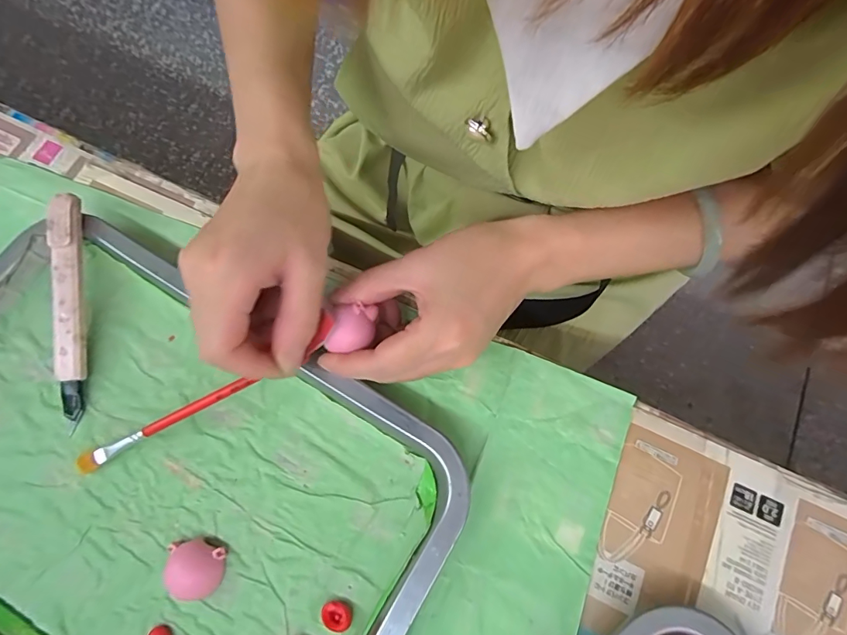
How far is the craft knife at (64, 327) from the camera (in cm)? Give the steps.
Opposite edges: (64, 194), (74, 431)
Actual span across the line of sight ≈ 13.9 cm
Span in the image = sqrt((74 - 64)^2 + (431 - 194)^2) = 237 px
Focal length ≈ 440 px
Depth = focal length * actual span / span in the image = 440 * 13.9 / 237 = 25.8 cm
